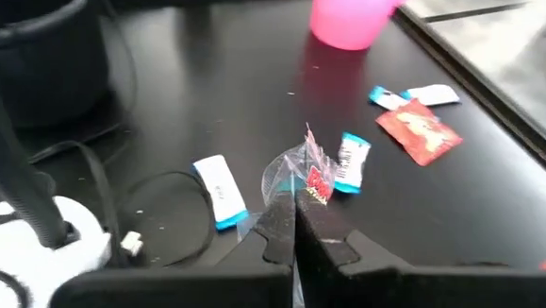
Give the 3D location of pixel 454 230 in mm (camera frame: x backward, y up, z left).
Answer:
(-343, -85, -202)

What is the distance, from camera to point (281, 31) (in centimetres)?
52.1

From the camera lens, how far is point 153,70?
1.375ft

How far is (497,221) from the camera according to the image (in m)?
0.359

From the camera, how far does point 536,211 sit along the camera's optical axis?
1.238 ft

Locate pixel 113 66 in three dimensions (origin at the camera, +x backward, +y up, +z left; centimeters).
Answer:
(-41.3, 12.0, 21.9)

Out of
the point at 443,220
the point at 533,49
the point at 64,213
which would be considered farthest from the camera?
the point at 533,49

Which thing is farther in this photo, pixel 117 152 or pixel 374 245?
pixel 117 152

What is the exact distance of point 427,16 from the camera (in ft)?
7.908

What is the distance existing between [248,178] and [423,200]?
207 mm

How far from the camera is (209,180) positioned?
0.319 m

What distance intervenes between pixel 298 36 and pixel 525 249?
427 millimetres

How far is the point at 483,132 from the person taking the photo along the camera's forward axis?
1.463 feet

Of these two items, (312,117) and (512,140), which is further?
(512,140)

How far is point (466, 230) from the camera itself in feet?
1.135

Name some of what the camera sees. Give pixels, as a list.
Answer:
- clear crinkly candy (297, 175)

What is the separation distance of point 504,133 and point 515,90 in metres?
2.022

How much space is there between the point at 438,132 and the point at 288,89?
21.2 cm
